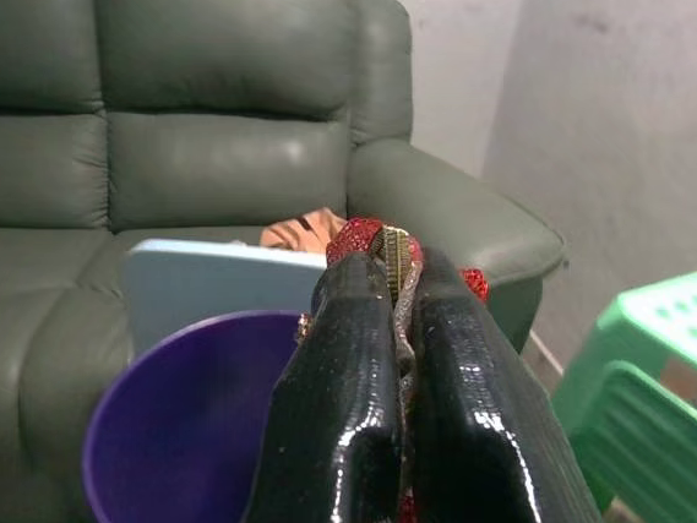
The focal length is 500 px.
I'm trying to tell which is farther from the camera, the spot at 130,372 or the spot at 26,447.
spot at 26,447
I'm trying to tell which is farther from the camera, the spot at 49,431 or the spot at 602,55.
spot at 602,55
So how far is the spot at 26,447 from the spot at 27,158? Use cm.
58.4
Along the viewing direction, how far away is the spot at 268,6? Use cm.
99.7
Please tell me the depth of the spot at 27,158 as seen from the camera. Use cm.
96.4
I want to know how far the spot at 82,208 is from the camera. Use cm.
99.8
